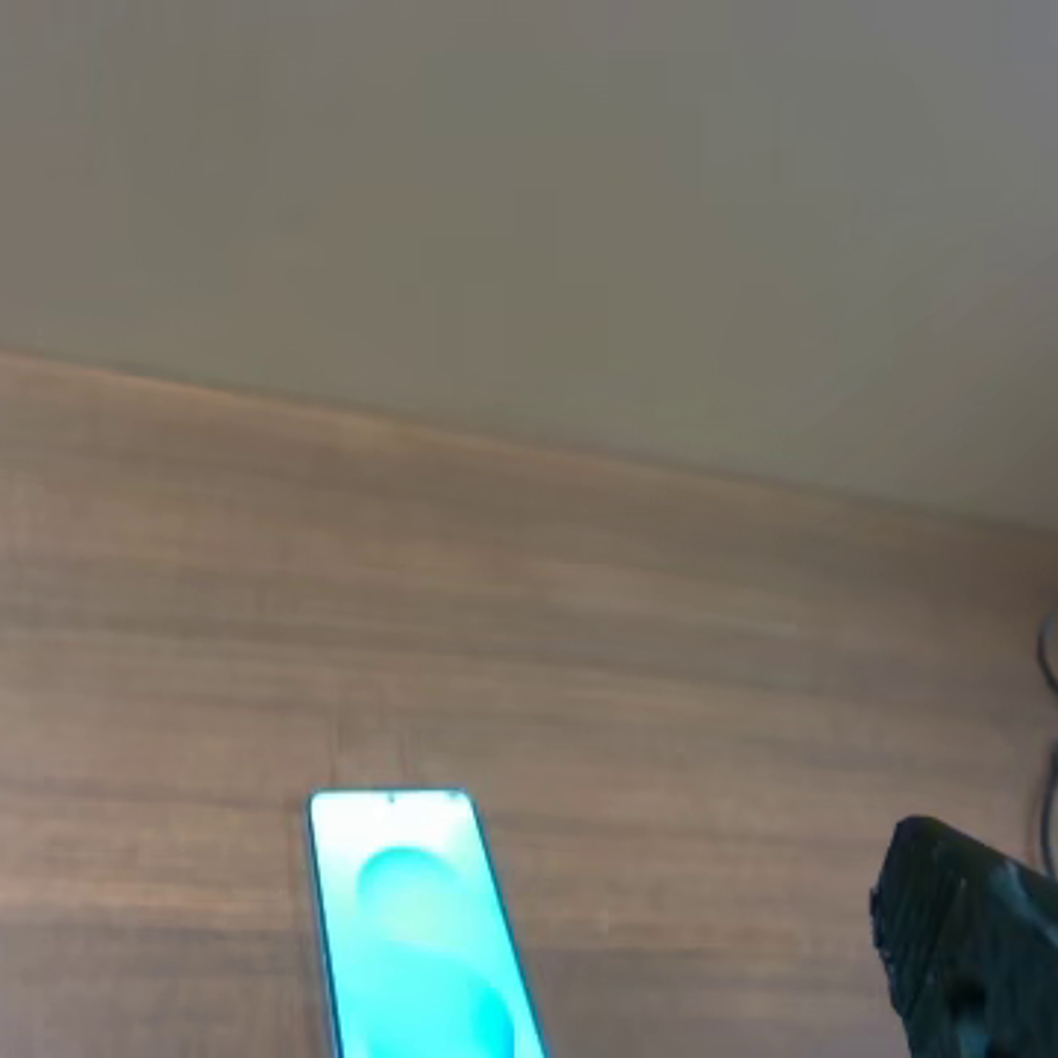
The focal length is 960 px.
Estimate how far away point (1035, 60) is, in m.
0.554
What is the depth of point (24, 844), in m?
0.331
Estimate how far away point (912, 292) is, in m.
0.639
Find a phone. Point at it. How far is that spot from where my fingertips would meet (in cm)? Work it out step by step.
Where the fingertips would meet: pixel (412, 868), depth ≈ 9.5 cm
Phone: pixel (430, 997), depth ≈ 31.9 cm
Forward = object depth - fingertip depth = 31.9 - 9.5 = 22.4 cm
Right of the fingertips ≈ 0.4 cm
Down from the fingertips ≈ 12.3 cm
Total distance = √(forward² + right² + down²) = √(22.4² + 0.4² + 12.3²) = 25.6 cm
